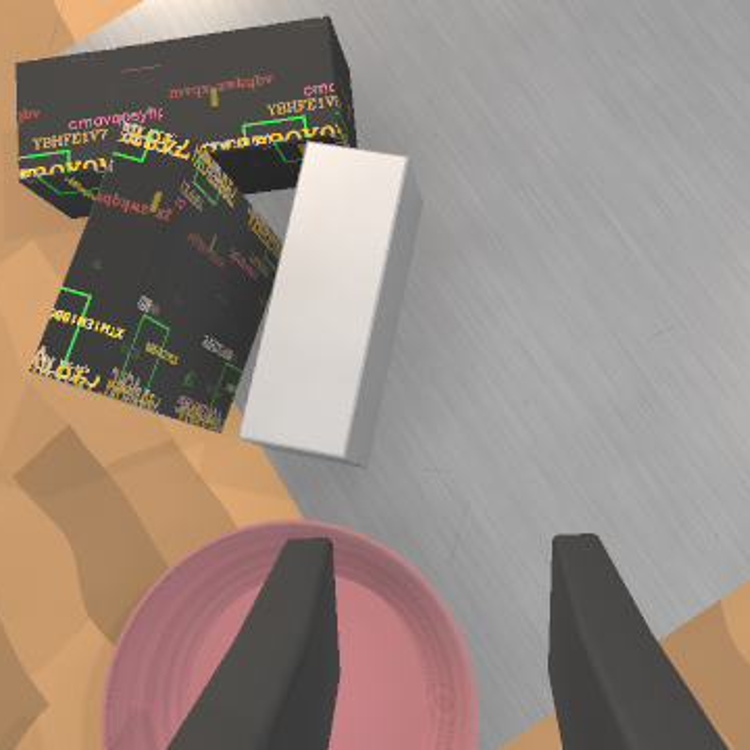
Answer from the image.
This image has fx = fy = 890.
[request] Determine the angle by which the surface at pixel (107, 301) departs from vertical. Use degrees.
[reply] 90
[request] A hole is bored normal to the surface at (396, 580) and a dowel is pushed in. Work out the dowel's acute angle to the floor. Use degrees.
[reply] 33
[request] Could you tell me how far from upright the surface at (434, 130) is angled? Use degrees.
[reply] 90
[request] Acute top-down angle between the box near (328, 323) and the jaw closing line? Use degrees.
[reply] 78
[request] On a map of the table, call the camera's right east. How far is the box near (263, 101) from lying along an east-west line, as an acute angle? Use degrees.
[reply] 6
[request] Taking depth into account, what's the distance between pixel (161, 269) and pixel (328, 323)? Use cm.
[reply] 6
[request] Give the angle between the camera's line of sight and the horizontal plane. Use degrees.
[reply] 76
